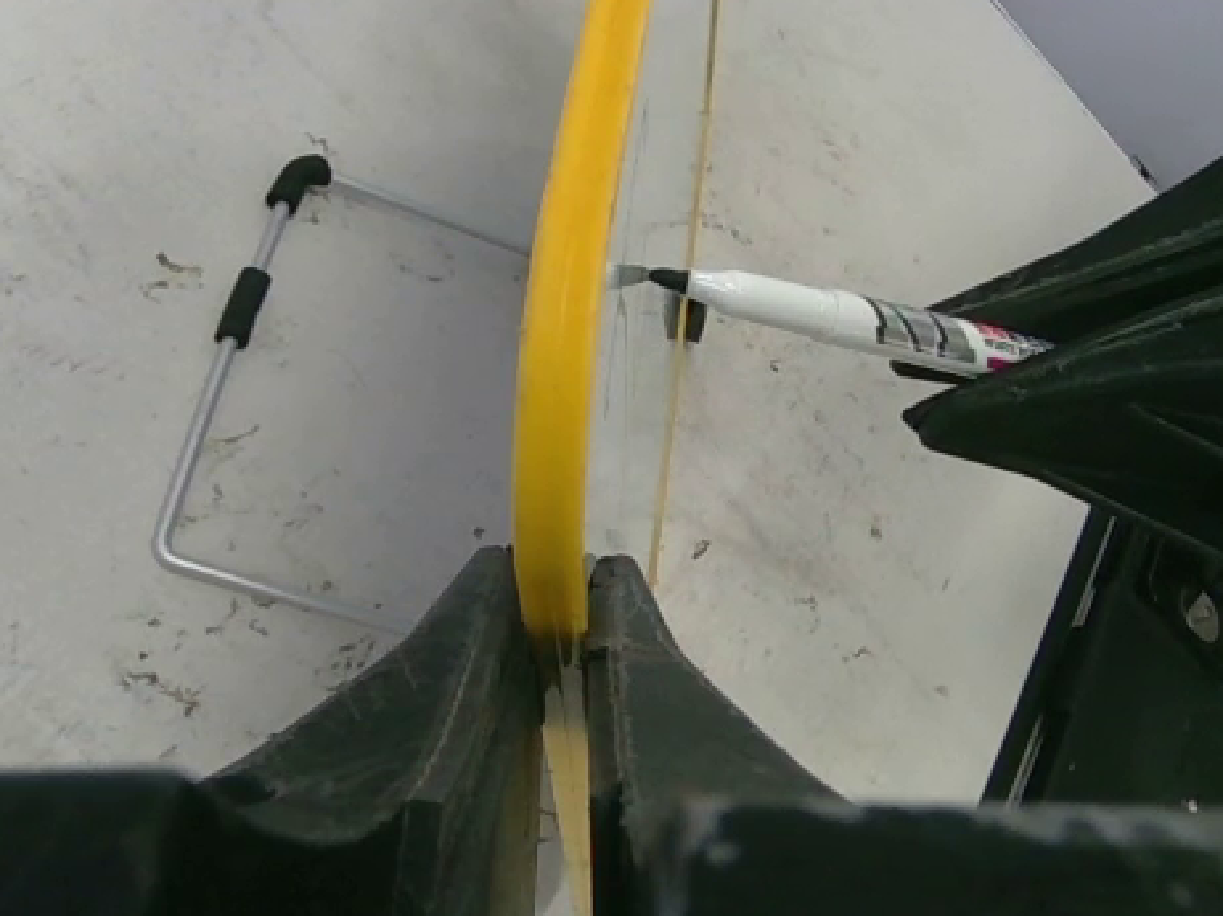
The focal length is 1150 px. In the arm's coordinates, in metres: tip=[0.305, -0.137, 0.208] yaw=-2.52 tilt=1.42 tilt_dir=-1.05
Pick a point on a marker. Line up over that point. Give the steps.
Marker: at (843, 319)
Spot straight below the gripper: (179, 818)
Gap right in the picture ≈ 0.057 m
Gap up in the picture ≈ 0.061 m
Picture right, in the arm's axes = (cos(yaw), sin(yaw)) = (cos(-2.52), sin(-2.52)) = (-0.813, -0.582)
Picture up, in the arm's axes = (-sin(yaw), cos(yaw)) = (0.582, -0.813)
Move = gap right * picture right + gap up * picture up = 0.057 * (-0.813, -0.582) + 0.061 * (0.582, -0.813) = (-0.011, -0.083) m
Target = tip + move = (0.305, -0.137) + (-0.011, -0.083) = (0.294, -0.220) m
Length of the move = sqrt((-0.011)^2 + (-0.083)^2) = 0.084 m
Lined up to begin with (within 0.02 m)? 0.084 >= 0.02, so no
